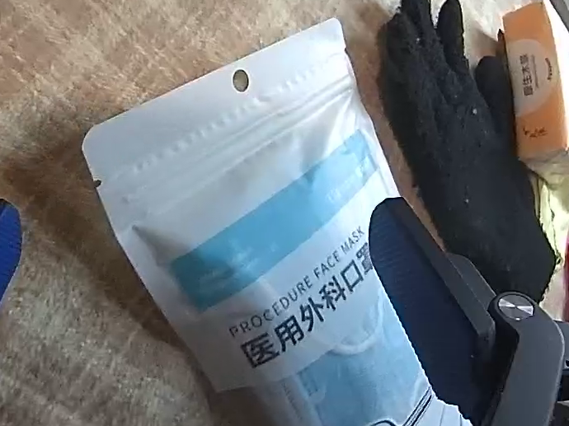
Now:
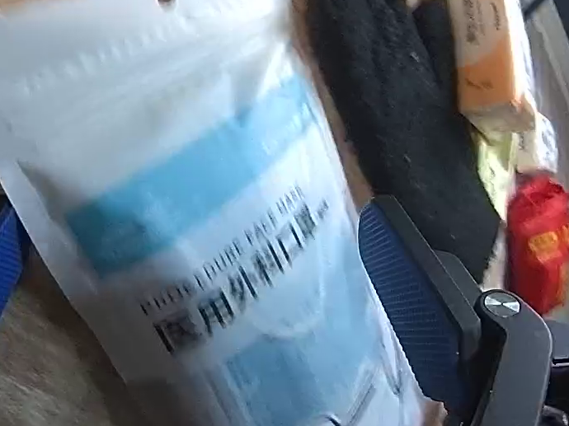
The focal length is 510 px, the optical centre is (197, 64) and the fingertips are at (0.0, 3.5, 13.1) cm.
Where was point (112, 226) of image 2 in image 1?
[207, 269]
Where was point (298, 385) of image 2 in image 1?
[360, 393]
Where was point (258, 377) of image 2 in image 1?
[325, 386]
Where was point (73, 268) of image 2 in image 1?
[177, 303]
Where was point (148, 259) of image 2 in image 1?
[235, 294]
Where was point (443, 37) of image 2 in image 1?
[503, 91]
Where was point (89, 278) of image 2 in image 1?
[189, 310]
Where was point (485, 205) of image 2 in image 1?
[540, 241]
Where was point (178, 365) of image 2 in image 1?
[260, 376]
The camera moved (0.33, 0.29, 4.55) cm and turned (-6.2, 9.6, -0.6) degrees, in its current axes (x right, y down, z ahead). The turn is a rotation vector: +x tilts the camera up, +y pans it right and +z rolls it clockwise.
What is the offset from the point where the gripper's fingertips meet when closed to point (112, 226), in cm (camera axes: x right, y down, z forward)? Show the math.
Same point in image 1: (207, 269)
Lens distortion: too large to triangulate
Depth by eye ≈ 12.6 cm
Right of the camera ≈ -2.2 cm
Down from the camera ≈ 4.2 cm
Offset = (right, down, depth) - fingertips = (-2.2, 4.2, 12.6) - (0.0, 3.5, 13.1) = (-2.2, 0.7, -0.5) cm
Would the fingertips close on that exact spot? maybe
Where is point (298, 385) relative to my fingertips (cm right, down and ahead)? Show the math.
Same point in image 1: (360, 393)
Lens distortion: too large to triangulate
Depth by eye ≈ 14.8 cm
Right of the camera ≈ 3.5 cm
Down from the camera ≈ 11.1 cm
Offset = (right, down, depth) - fingertips = (3.5, 11.1, 14.8) - (0.0, 3.5, 13.1) = (3.5, 7.6, 1.7) cm
Would the fingertips close on that exact spot? no
